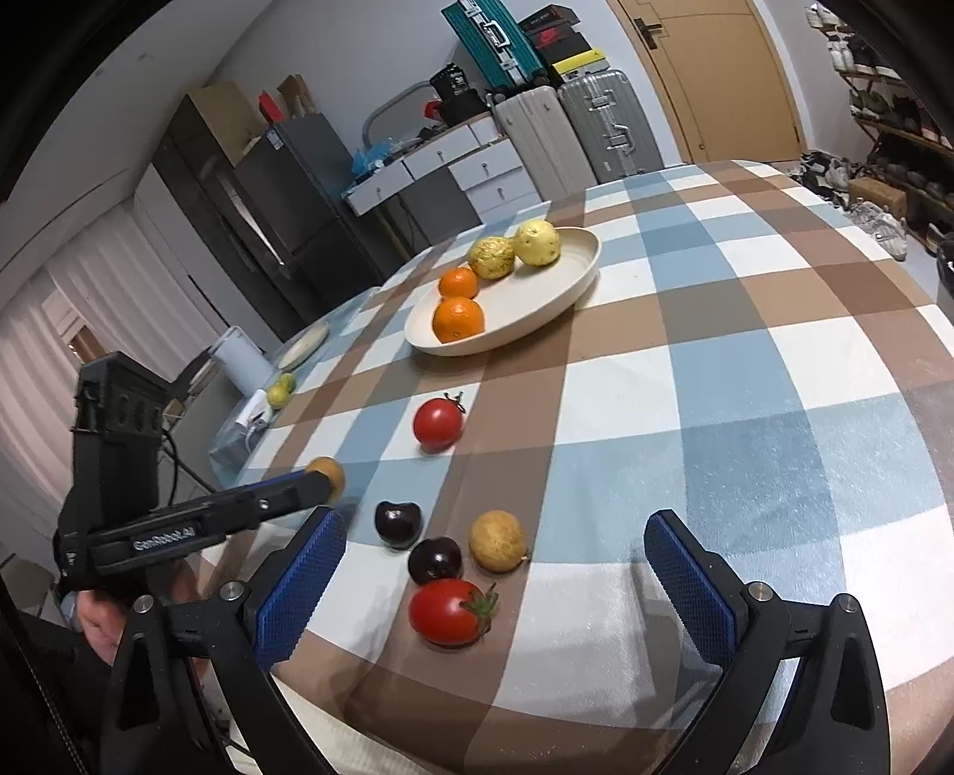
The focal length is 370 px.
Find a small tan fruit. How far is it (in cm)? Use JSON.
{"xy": [498, 541], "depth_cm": 14.2}
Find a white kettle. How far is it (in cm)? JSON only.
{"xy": [236, 363], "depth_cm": 97.0}
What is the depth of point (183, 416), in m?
0.959
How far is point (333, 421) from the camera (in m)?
0.345
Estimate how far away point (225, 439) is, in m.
0.898
